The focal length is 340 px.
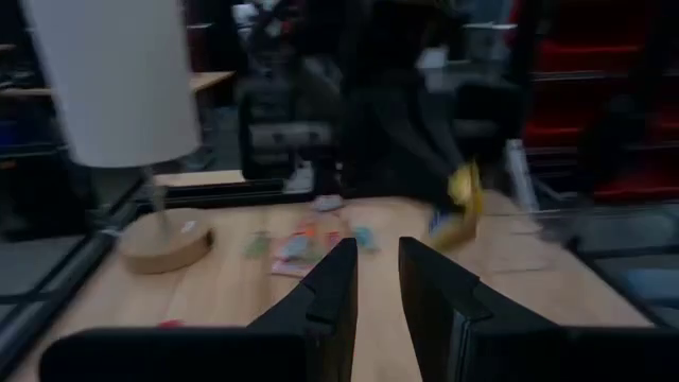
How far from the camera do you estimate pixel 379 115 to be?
0.598 ft

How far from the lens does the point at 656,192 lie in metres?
1.768

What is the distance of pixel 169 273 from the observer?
50.4cm

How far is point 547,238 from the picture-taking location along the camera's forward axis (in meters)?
0.563

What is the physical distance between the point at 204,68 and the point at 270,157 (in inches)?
140.84

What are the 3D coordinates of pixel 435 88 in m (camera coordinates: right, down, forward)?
(0.055, -0.063, 0.203)

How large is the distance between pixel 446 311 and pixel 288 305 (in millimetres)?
31

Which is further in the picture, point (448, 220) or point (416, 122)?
point (416, 122)

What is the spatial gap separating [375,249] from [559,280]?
0.263m

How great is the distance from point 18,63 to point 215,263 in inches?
120.82

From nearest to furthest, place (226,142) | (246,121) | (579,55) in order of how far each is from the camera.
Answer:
(246,121)
(579,55)
(226,142)

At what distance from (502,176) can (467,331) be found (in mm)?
710

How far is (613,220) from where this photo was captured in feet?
7.113

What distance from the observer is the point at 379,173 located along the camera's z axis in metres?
0.194

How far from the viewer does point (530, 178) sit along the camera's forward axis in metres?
0.658

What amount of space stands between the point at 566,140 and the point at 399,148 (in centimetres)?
172.9

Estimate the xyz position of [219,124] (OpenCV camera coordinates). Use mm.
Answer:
(-1320, -747, 3684)

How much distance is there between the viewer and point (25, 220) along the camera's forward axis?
6.825ft

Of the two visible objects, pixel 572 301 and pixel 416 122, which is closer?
pixel 416 122

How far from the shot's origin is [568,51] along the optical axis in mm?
1447

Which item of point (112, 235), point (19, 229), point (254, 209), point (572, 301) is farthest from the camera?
point (19, 229)

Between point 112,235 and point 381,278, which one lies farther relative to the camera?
point 112,235

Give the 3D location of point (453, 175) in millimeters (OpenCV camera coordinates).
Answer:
(51, -8, 156)
